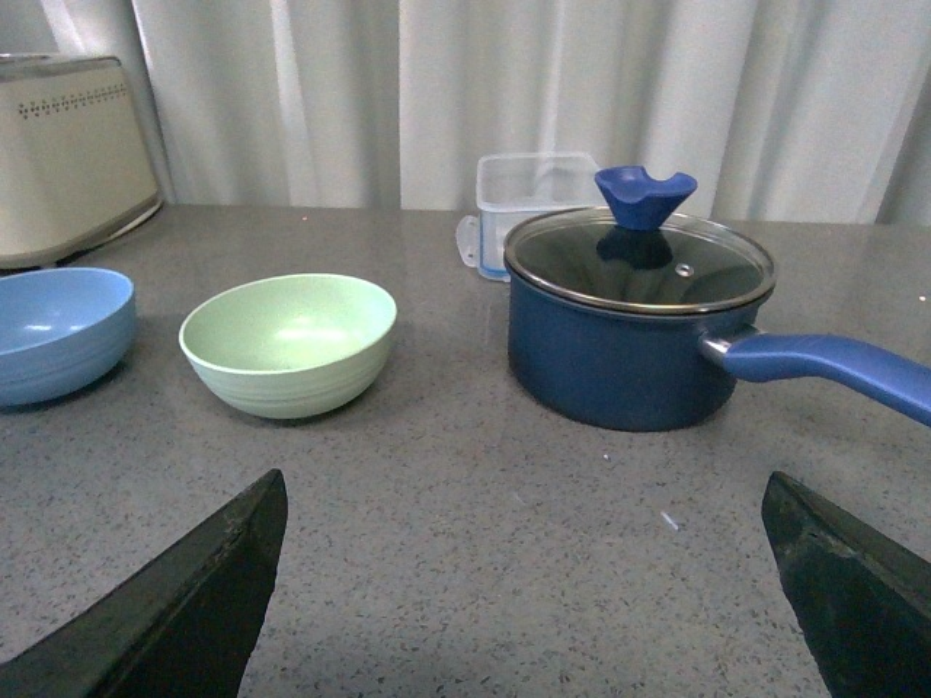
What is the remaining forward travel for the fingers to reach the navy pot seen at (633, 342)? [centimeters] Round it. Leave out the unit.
20
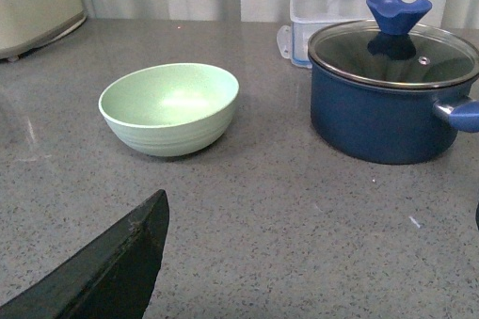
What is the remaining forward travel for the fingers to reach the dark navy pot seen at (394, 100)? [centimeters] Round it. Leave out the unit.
20
